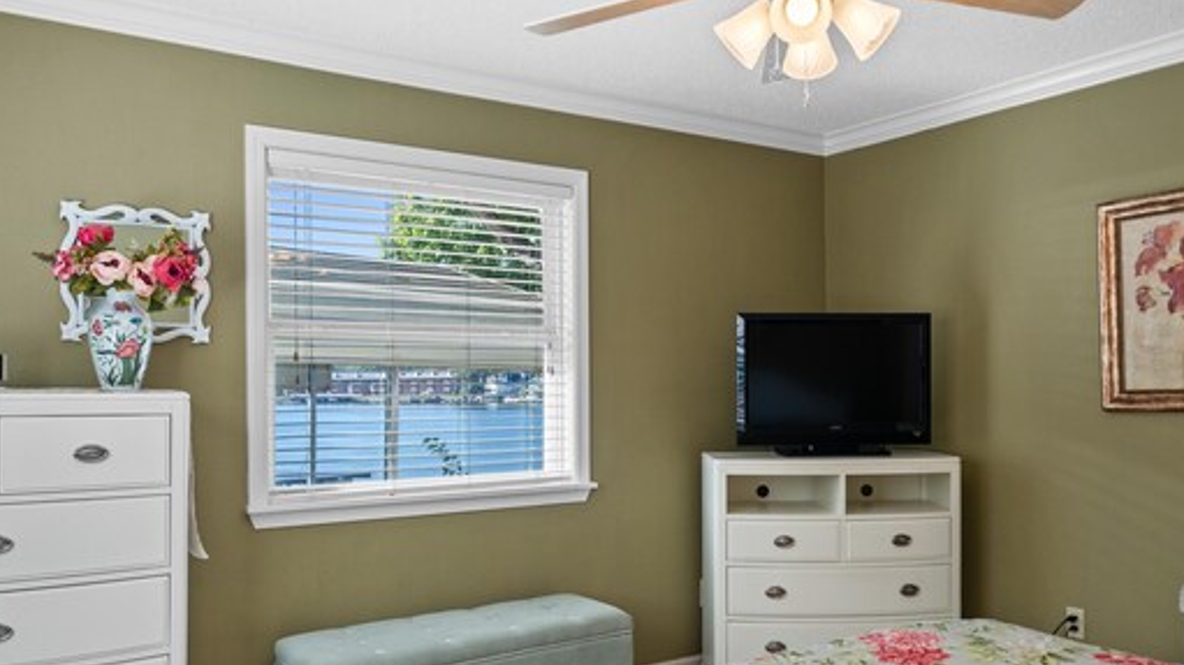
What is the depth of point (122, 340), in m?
2.902
